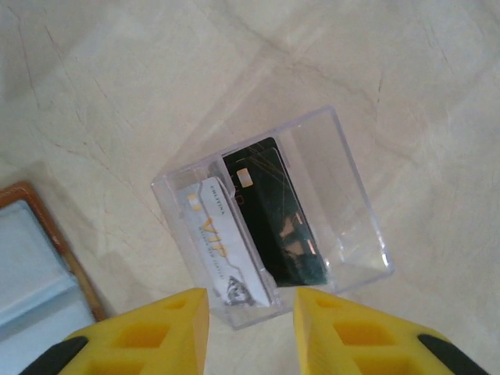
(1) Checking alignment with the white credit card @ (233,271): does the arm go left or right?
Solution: left
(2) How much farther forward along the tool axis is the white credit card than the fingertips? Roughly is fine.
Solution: 85mm
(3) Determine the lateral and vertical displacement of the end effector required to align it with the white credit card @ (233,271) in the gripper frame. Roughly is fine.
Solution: left by 10mm, then down by 62mm
